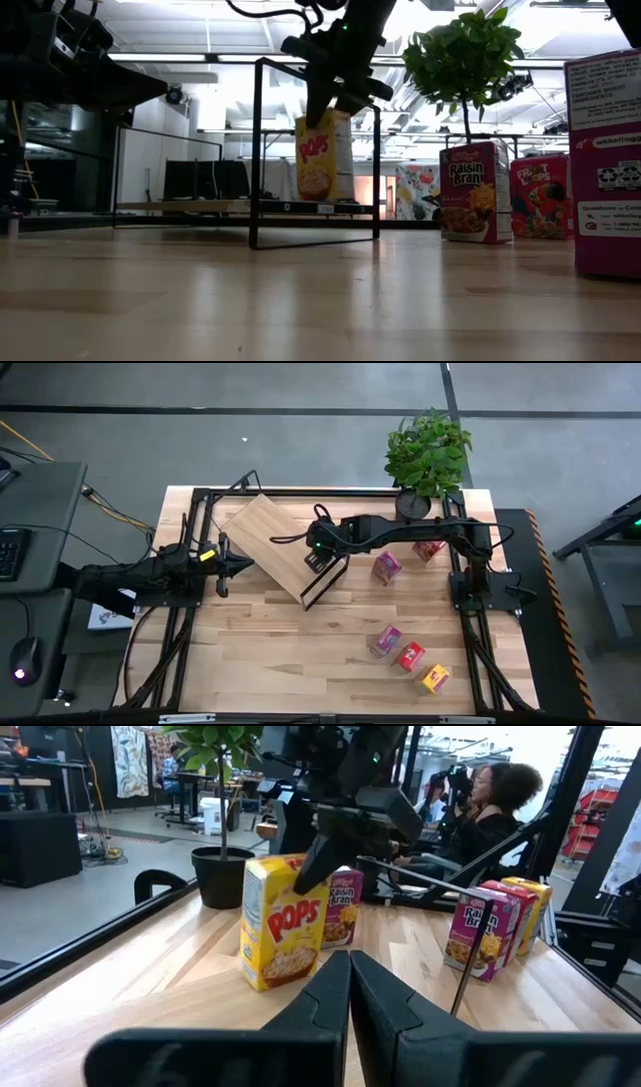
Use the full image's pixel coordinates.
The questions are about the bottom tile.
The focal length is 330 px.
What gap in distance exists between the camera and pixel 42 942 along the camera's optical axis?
6.715 feet

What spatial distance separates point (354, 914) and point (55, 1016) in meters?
0.40

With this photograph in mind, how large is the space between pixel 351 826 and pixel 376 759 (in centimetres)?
7.6

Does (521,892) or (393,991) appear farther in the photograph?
(521,892)

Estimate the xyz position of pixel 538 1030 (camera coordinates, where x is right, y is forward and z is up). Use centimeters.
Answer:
(26.4, 39.2, -14.7)

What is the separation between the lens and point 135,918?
533 mm

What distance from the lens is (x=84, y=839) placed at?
144.23 inches

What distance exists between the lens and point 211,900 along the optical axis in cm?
62.8

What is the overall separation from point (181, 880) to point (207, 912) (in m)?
0.10

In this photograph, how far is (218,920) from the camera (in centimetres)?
59.5

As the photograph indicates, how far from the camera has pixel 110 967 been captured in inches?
16.51

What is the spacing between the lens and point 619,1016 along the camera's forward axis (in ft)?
1.44

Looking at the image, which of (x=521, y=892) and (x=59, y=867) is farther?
(x=59, y=867)

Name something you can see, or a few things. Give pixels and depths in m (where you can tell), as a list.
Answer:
- yellow box (279, 923): 0.300 m
- person (490, 811)

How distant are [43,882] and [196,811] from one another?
3015mm

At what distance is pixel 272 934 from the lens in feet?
0.98

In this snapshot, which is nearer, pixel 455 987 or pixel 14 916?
pixel 455 987

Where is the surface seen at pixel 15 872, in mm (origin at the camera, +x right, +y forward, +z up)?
(-2654, 2773, 319)
